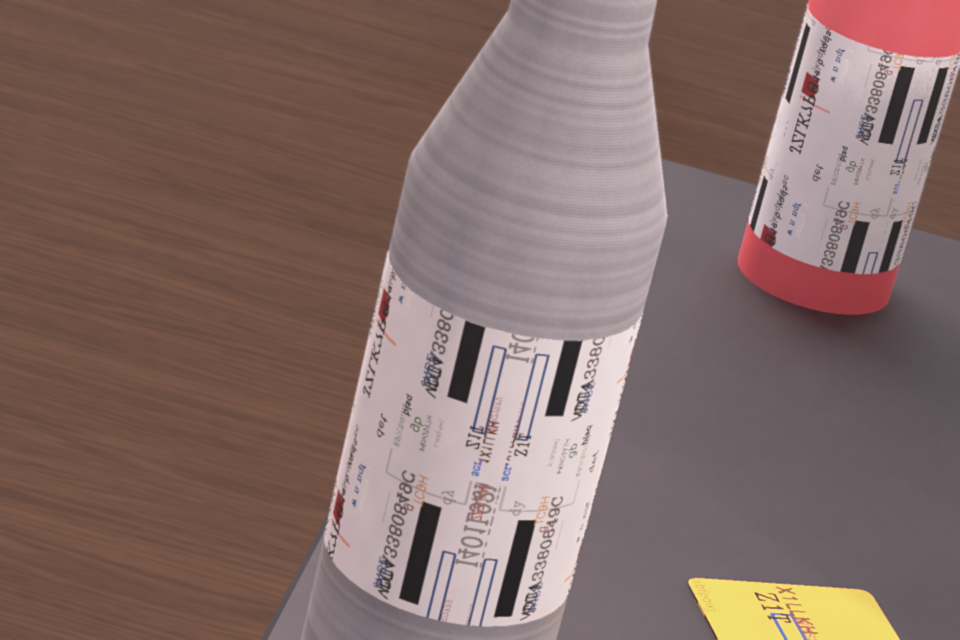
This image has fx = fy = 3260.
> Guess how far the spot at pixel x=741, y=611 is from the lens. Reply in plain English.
The range from the camera to the spot at pixel x=741, y=611 is 86.8 cm.
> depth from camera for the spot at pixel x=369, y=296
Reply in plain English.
Along the camera's viewing axis, the spot at pixel x=369, y=296 is 321.1 cm out.
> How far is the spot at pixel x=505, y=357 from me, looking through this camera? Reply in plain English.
From the lens, the spot at pixel x=505, y=357 is about 72.2 cm away.
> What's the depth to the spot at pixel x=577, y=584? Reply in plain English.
The camera is separated from the spot at pixel x=577, y=584 by 86.3 cm.
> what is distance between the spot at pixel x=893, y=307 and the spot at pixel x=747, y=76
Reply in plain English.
Going straight from the spot at pixel x=893, y=307 to the spot at pixel x=747, y=76 covers 297.0 cm.
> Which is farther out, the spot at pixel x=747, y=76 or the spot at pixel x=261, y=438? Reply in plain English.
Between the spot at pixel x=747, y=76 and the spot at pixel x=261, y=438, the greater distance from the camera belongs to the spot at pixel x=747, y=76.
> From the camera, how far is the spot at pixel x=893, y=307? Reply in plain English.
Seen from the camera, the spot at pixel x=893, y=307 lies at a depth of 107.8 cm.
